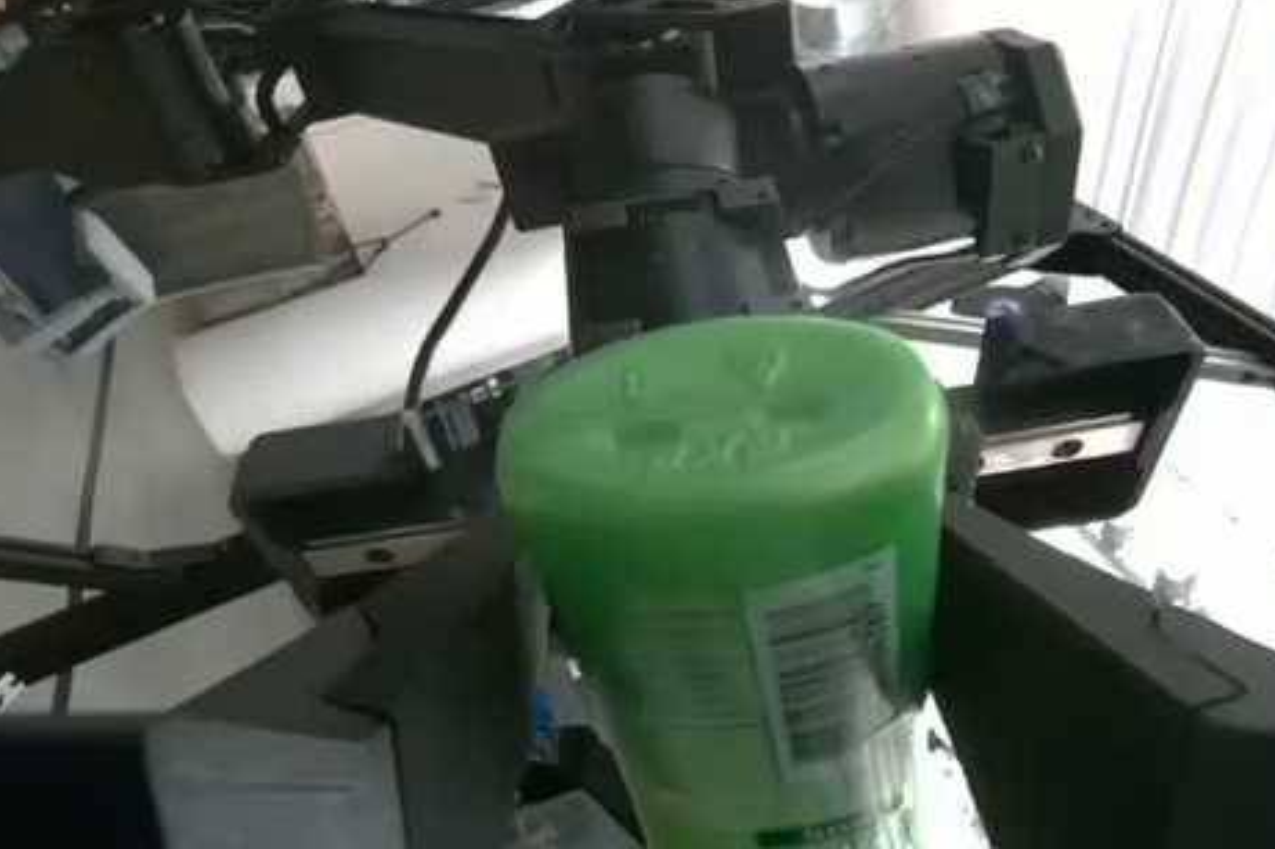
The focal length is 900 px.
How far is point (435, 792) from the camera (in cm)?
6.5
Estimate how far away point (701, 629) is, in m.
0.075
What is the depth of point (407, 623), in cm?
7.0
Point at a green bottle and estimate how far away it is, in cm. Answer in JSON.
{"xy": [728, 576], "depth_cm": 7.2}
